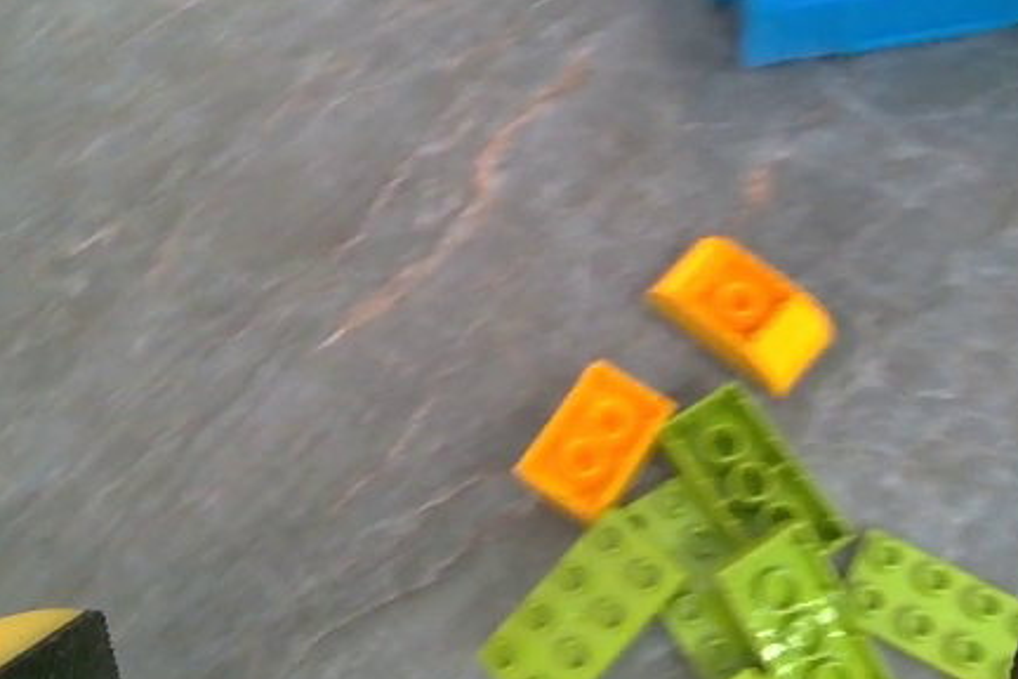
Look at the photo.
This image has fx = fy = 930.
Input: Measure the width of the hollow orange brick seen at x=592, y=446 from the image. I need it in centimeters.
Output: around 3.4 cm
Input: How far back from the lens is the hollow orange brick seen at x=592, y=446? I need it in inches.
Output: around 12.3 in
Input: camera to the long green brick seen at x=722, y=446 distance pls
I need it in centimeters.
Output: around 31.4 cm
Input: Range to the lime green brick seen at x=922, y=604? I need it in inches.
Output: around 11.5 in
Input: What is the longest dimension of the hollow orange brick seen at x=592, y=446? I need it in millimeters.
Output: around 51 mm
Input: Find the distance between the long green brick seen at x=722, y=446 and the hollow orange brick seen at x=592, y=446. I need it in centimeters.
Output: around 4.4 cm
